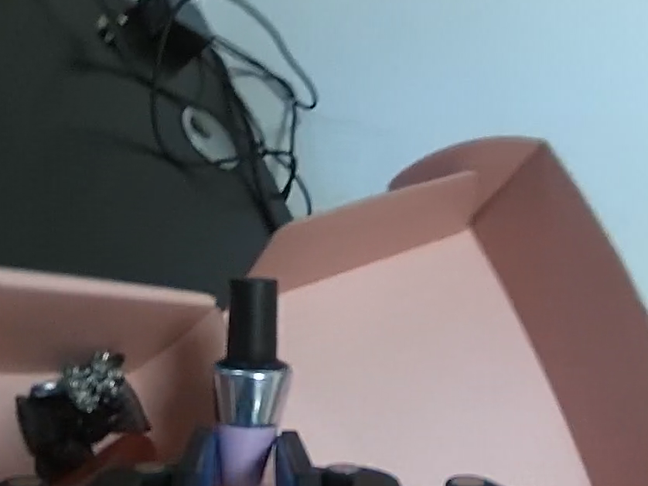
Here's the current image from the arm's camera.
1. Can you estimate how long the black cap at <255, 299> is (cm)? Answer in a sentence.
Tip to tip, the black cap at <255, 299> measures about 2.3 cm.
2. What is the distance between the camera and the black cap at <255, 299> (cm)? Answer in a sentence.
The black cap at <255, 299> has a depth from the camera of 14.6 cm.
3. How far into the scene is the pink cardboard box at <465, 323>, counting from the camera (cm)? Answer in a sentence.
The estimated depth of the pink cardboard box at <465, 323> from the camera is 21.5 cm.
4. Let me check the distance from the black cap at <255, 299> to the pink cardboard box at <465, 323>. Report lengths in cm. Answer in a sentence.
The Euclidean distance from the black cap at <255, 299> to the pink cardboard box at <465, 323> measures 11.0 cm.
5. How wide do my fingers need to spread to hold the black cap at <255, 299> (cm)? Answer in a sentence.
The width of the black cap at <255, 299> is 1.3 cm.
